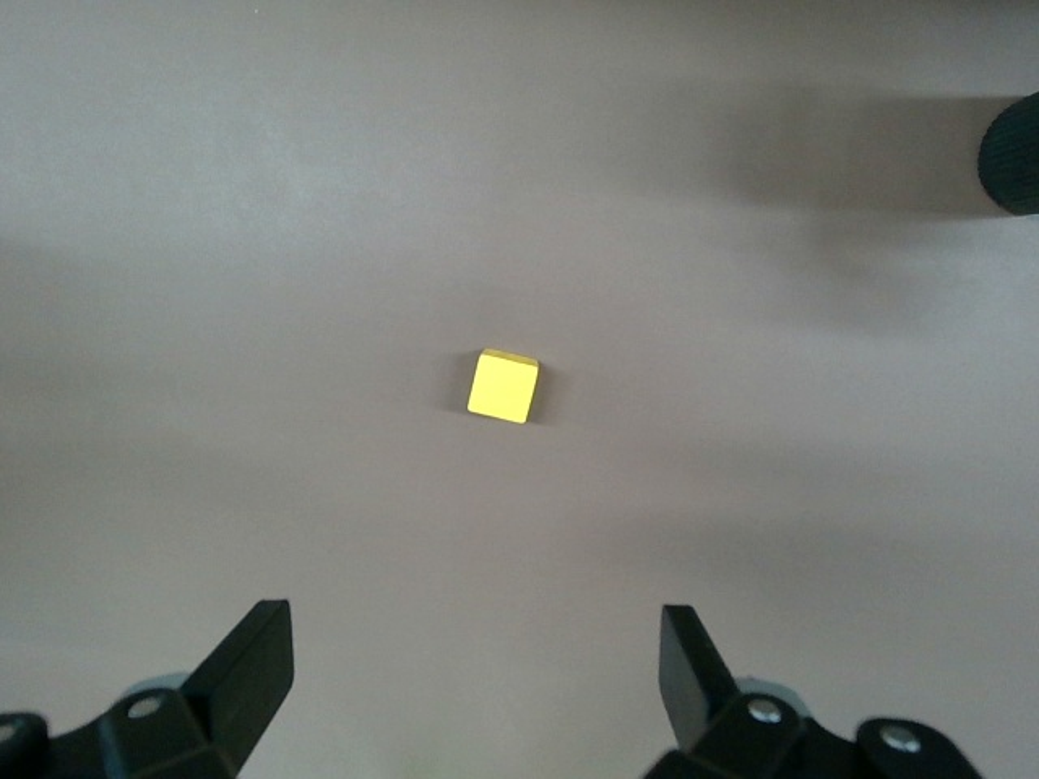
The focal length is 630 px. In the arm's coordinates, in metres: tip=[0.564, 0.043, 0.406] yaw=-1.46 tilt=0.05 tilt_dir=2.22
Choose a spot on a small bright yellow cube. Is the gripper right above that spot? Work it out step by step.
Small bright yellow cube: at (507, 377)
Where the gripper would land: (524, 402)
Error right in the picture ≈ -0.014 m
Error up in the picture ≈ 0.021 m
Picture right, in the arm's axes = (cos(yaw), sin(yaw)) = (cos(-1.46), sin(-1.46)) = (0.111, -0.994)
Picture up, in the arm's axes = (-sin(yaw), cos(yaw)) = (0.994, 0.111)
Move = error right × picture right + error up × picture up = -0.014 × (0.111, -0.994) + 0.021 × (0.994, 0.111) = (0.019, 0.016) m
Target = tip + move = (0.564, 0.043) + (0.019, 0.016) = (0.583, 0.059) m
Length of the move = √(0.019² + 0.016²) = 0.025 m
Lined up (within 0.02 m)? 0.025 ≥ 0.02, so no
